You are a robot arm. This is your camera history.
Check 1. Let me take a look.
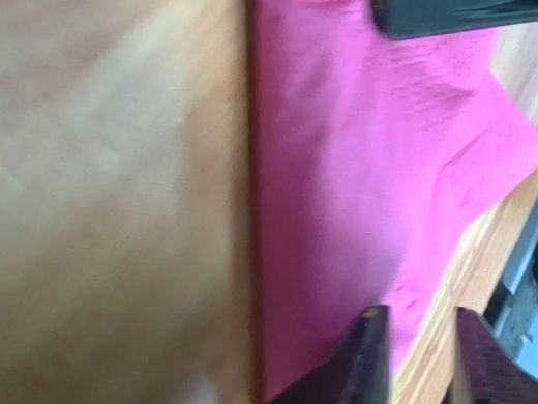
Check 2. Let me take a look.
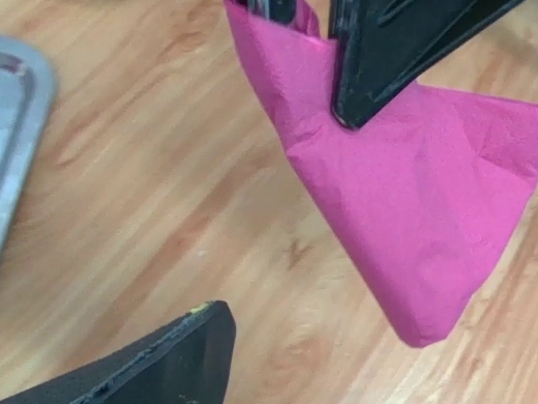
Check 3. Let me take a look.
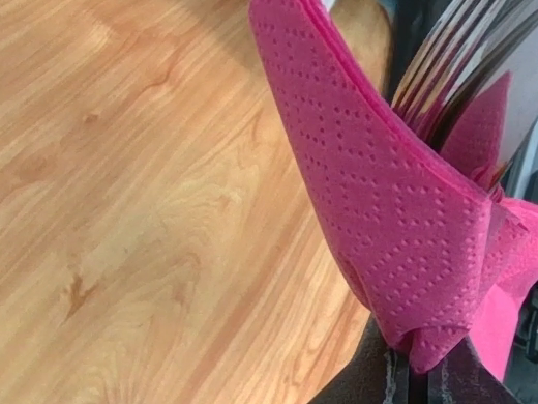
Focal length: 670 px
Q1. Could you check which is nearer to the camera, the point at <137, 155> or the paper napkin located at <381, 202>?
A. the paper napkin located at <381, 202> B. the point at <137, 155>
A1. A

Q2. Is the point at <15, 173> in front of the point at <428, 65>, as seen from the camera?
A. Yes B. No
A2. B

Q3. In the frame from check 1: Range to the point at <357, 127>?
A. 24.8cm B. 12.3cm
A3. B

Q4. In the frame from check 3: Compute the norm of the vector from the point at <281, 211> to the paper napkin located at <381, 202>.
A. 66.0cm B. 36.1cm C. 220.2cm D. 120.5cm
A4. B

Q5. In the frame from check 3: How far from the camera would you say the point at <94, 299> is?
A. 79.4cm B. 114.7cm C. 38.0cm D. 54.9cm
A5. C

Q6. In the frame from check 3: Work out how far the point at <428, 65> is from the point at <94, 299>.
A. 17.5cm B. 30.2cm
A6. B

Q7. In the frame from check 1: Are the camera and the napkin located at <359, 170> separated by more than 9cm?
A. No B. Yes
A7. B

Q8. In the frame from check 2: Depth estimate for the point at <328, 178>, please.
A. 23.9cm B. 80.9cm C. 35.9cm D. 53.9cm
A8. A

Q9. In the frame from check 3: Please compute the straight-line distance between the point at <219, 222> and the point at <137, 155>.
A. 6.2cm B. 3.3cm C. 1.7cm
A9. A

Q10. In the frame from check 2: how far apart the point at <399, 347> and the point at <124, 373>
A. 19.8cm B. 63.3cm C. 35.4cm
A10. C

